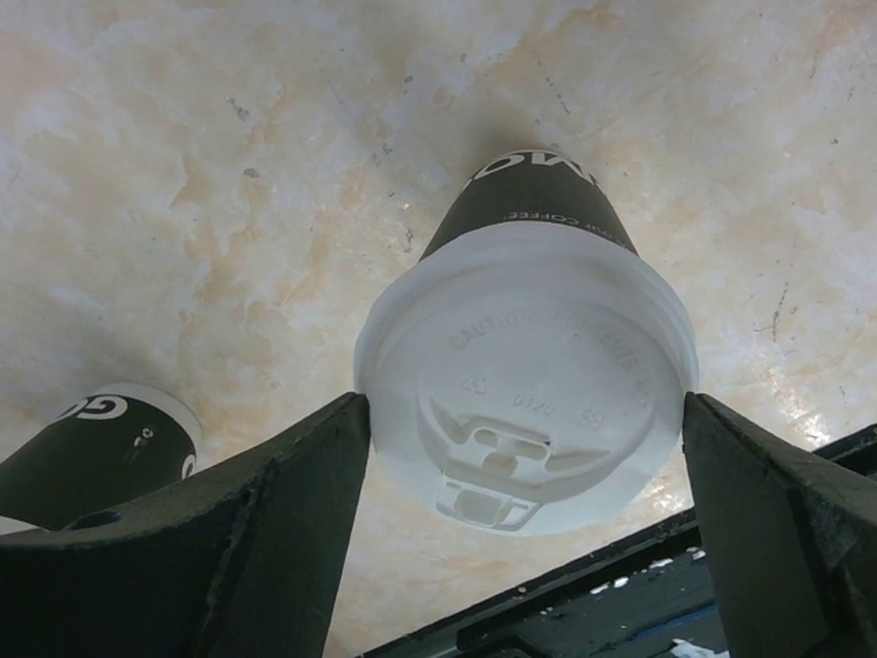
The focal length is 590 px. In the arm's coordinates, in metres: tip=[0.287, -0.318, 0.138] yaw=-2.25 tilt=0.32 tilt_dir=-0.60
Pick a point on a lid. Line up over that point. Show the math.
Lid: pixel (525, 355)
Going straight down, the gripper lands at: (524, 406)
Error right in the image ≈ 0.000 m
Error up in the image ≈ 0.018 m
Image right, in the arm's axes = (cos(yaw), sin(yaw)) = (cos(-2.25), sin(-2.25)) = (-0.628, -0.778)
Image up, in the arm's axes = (-sin(yaw), cos(yaw)) = (0.778, -0.628)
Move = error right · image right + error up · image up = 0.000 · (-0.628, -0.778) + 0.018 · (0.778, -0.628) = (0.014, -0.011) m
Target = tip + move = (0.287, -0.318) + (0.014, -0.011) = (0.301, -0.329) m
Length of the move = √(0.014² + (-0.011)²) = 0.018 m
Already lined up (within 0.02 m)? 0.018 < 0.02, so yes
